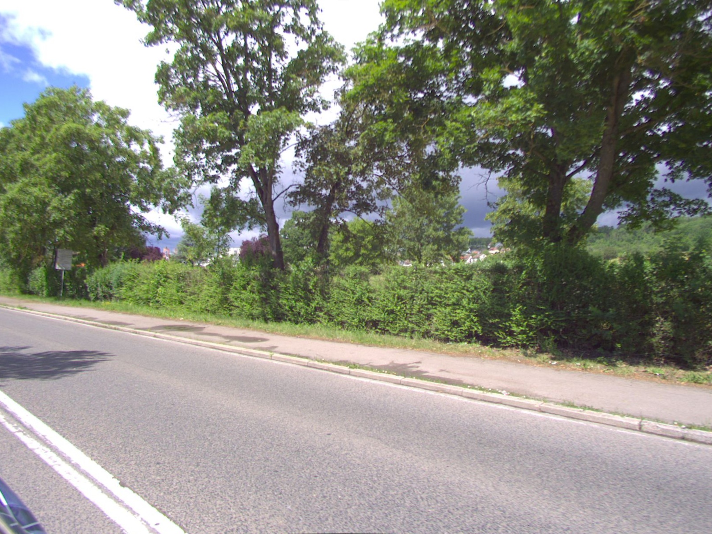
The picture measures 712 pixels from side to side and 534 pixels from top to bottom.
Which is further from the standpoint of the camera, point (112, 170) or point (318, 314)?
point (112, 170)

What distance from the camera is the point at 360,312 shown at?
12.1 meters

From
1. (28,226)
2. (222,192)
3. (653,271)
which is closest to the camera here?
(653,271)

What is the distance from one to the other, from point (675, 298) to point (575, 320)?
5.33ft

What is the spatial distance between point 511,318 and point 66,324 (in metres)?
13.7

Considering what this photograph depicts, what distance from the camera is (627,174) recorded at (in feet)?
34.4

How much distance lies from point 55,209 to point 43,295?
32.1ft

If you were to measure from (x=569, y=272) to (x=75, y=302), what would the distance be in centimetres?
2382

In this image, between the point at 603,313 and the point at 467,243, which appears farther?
the point at 467,243

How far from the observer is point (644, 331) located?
8.02 meters

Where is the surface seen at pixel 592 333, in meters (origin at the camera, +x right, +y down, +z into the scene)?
(4.45, 1.21, 8.45)

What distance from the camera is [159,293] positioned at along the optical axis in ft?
63.0

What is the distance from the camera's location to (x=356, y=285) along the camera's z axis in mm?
12142

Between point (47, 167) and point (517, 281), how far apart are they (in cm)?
2487

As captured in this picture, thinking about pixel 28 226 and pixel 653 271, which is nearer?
pixel 653 271

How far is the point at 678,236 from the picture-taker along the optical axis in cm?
778

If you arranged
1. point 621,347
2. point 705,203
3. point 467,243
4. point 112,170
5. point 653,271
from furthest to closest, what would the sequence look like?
point 467,243 → point 112,170 → point 705,203 → point 621,347 → point 653,271

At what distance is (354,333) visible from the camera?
1155 cm

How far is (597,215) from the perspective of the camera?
9416mm

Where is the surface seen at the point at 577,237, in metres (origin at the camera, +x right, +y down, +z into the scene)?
(4.33, -0.56, 8.79)

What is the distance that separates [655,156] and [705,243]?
2.65 meters

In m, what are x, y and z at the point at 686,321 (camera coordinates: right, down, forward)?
(5.57, 0.88, 7.61)

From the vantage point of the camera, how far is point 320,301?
43.0ft
